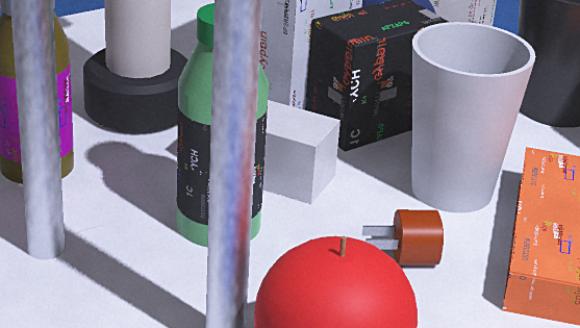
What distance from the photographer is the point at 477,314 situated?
2.004 feet

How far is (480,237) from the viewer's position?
67.2 cm

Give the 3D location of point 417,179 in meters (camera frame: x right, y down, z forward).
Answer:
(0.077, 0.010, 0.697)

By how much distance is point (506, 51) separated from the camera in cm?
68.5

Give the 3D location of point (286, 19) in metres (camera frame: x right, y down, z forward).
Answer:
(-0.002, -0.091, 0.725)

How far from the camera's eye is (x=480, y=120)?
0.650 m

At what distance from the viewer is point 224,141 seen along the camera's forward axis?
0.506 m

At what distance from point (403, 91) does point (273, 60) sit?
8.7cm

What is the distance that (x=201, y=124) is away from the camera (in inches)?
23.97

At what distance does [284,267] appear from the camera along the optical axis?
1.743 ft

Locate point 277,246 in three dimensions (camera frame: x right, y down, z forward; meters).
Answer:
(-0.007, 0.047, 0.653)

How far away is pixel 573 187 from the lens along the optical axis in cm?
67.5

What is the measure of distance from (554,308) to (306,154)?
0.169 metres

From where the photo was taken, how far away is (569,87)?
77.0 centimetres
